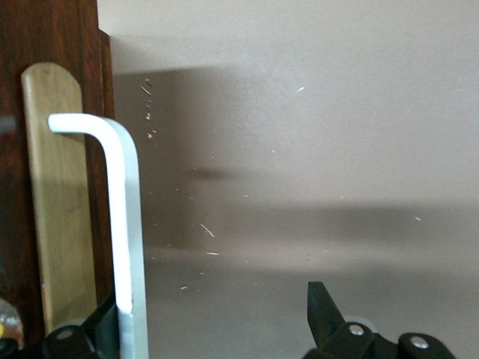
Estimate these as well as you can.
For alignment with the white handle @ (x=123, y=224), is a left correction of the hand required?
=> Yes.
